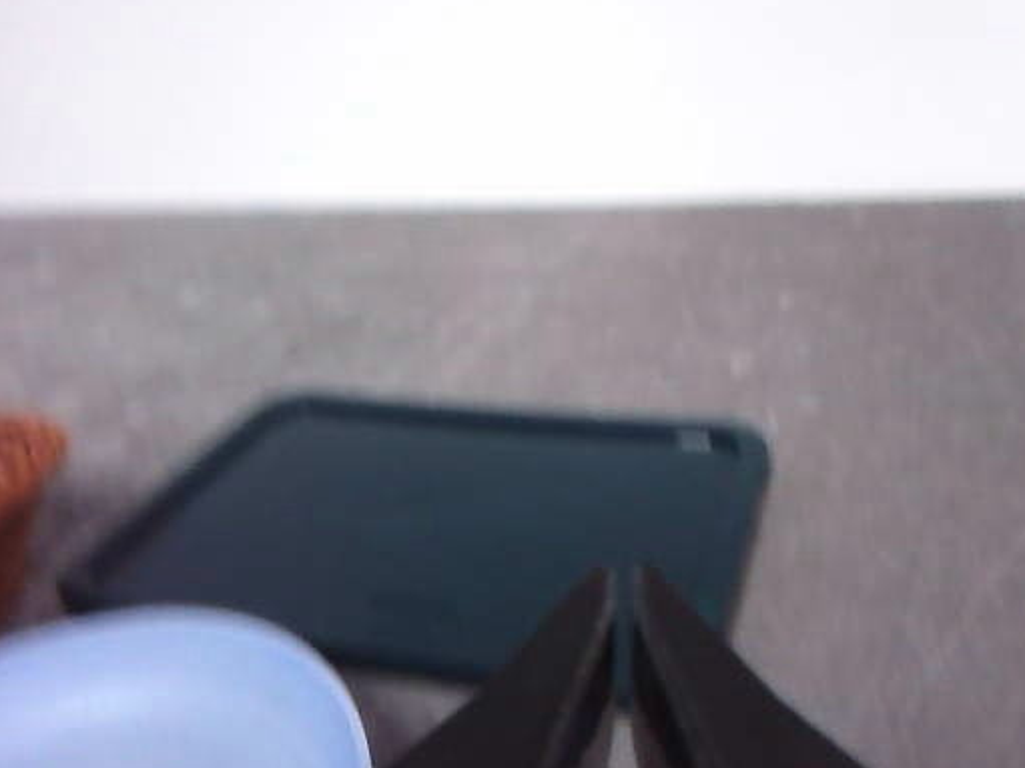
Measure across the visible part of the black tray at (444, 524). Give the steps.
Real span ≈ 26.6 cm
Opposite edges: (123, 522), (750, 561)
Apparent span = √((750 - 123)² + (561 - 522)²) = 628 px
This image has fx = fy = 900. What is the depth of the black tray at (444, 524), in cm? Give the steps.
Distance = focal length · real span / apparent span = 900 · 26.6 / 628 = 38.1 cm
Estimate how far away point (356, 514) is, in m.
0.383
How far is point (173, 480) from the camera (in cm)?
41.6
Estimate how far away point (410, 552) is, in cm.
35.6
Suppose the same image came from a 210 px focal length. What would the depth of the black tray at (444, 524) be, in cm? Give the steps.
Distance = focal length · real span / apparent span = 210 · 26.6 / 628 = 8.9 cm
